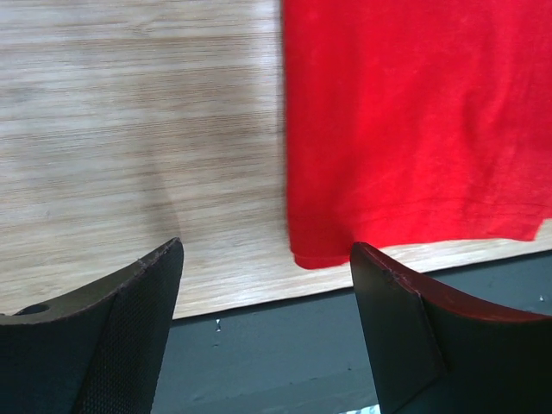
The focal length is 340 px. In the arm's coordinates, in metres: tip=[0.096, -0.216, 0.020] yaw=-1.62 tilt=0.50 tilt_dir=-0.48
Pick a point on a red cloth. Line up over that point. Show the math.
Red cloth: pixel (418, 101)
Where the gripper would land: (263, 236)
Offset right in the image: about 0.069 m
Offset up in the image: about 0.061 m
Image right, in the arm's axes = (cos(yaw), sin(yaw)) = (cos(-1.62), sin(-1.62)) = (-0.049, -0.999)
Image up, in the arm's axes = (-sin(yaw), cos(yaw)) = (0.999, -0.049)
Move = offset right * image right + offset up * image up = 0.069 * (-0.049, -0.999) + 0.061 * (0.999, -0.049) = (0.058, -0.072) m
New position = tip + move = (0.096, -0.216) + (0.058, -0.072) = (0.154, -0.288) m
Distance to move = sqrt(0.058^2 + (-0.072)^2) = 0.092 m
Lined up before the move (within 0.02 m)? 0.092 >= 0.02, so no
